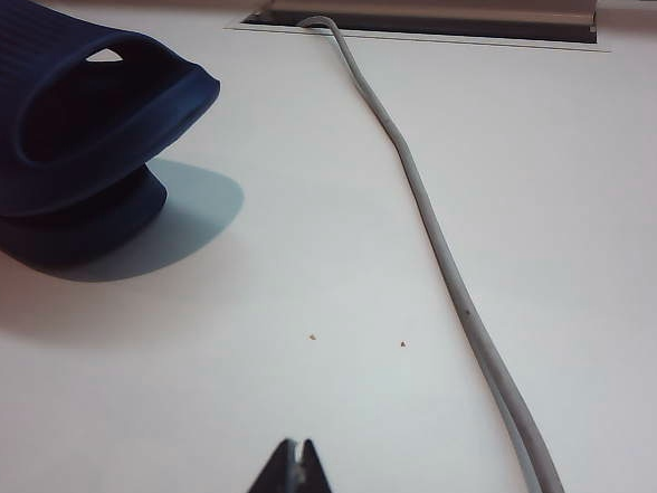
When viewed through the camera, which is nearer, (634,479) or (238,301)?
(634,479)

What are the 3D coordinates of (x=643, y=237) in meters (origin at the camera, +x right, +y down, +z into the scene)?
(0.167, -0.005, 0.266)

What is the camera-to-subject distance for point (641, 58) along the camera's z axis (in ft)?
1.418

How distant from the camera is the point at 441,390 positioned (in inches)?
8.22

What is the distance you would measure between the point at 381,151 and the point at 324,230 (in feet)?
0.304

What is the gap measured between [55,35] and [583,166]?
0.307 metres

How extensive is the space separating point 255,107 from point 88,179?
8.57 inches

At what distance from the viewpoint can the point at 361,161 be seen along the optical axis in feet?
1.135

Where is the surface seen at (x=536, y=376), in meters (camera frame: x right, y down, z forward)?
(0.087, 0.054, 0.210)

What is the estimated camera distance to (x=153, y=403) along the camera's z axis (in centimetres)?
21.7

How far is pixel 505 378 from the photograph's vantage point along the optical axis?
0.676 feet

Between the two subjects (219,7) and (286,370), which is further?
(219,7)

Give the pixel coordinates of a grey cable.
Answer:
(429, 228)

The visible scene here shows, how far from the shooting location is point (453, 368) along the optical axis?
0.710 feet

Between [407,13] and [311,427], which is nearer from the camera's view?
[311,427]

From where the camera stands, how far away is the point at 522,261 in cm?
26.1

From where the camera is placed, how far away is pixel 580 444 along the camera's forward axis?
18.7 cm

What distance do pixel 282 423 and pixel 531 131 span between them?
0.270 m
